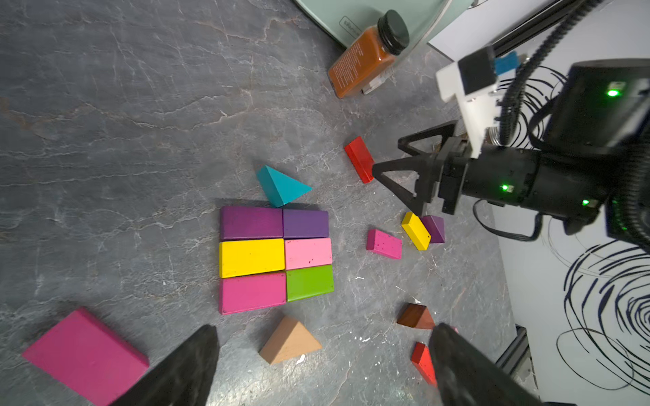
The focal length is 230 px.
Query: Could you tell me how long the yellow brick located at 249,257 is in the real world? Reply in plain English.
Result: around 0.06 m
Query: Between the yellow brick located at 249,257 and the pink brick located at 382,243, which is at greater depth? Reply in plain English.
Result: The pink brick is the more distant one.
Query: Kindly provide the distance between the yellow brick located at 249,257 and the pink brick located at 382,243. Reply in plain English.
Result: Estimated: 0.19 m.
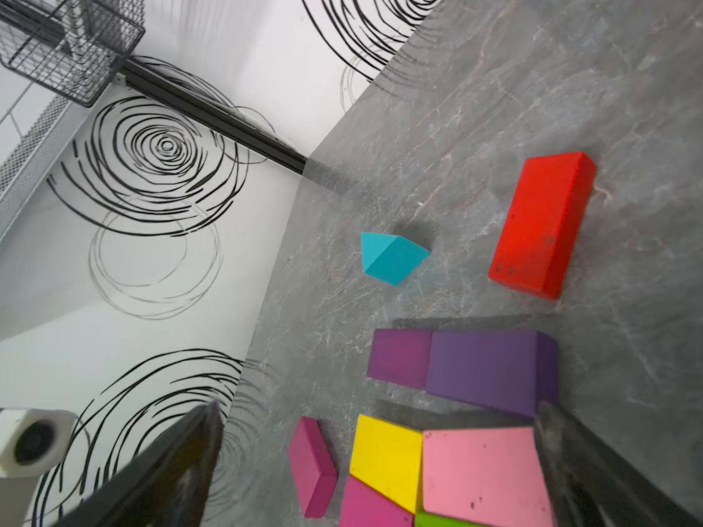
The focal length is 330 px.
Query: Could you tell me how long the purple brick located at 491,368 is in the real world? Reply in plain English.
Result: around 0.06 m
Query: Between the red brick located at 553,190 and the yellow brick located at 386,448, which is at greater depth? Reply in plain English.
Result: The yellow brick is the more distant one.
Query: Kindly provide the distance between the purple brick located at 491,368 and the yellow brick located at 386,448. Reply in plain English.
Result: Estimated: 0.08 m.
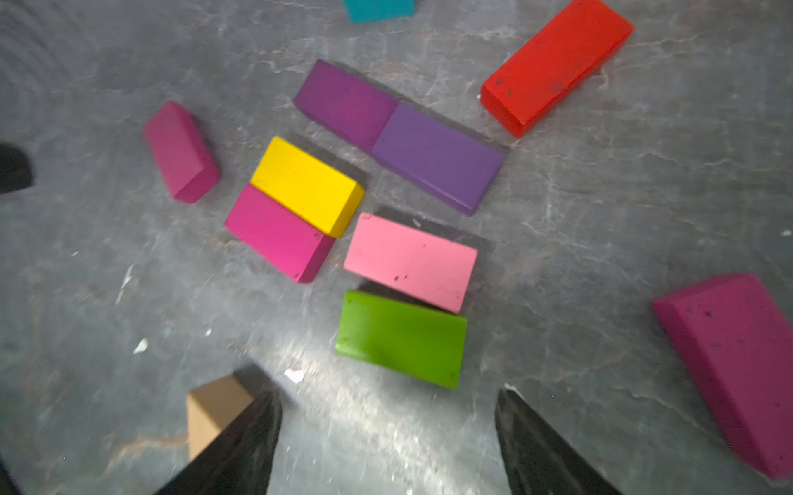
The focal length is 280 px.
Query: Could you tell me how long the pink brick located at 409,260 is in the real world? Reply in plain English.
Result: around 0.06 m
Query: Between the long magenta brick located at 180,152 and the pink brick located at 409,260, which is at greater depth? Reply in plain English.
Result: The long magenta brick is the more distant one.
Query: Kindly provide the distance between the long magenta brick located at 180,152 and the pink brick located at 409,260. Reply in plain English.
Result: Estimated: 0.16 m.
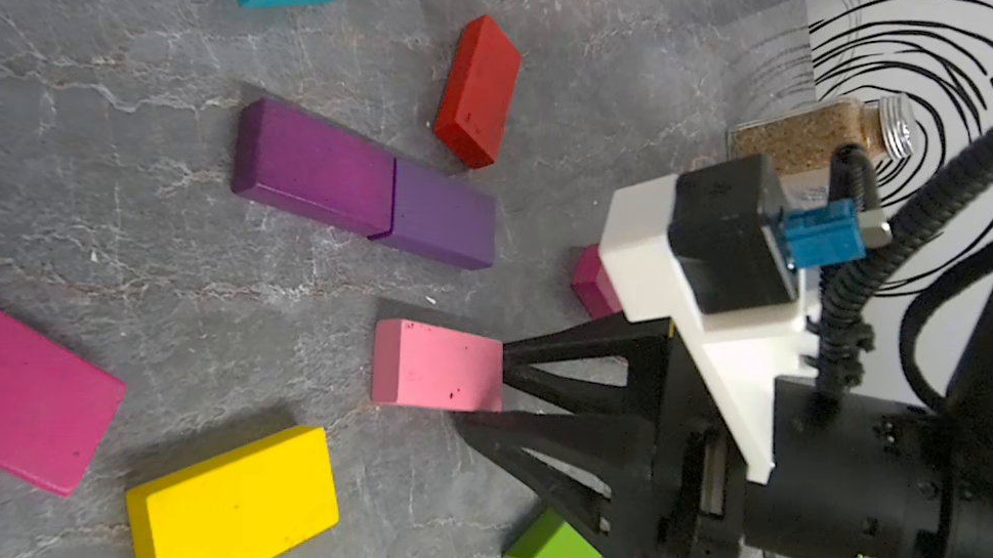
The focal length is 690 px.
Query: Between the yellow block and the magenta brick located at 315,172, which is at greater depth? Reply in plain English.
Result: The magenta brick is the more distant one.
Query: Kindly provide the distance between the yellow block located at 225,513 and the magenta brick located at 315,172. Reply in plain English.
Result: Estimated: 0.10 m.
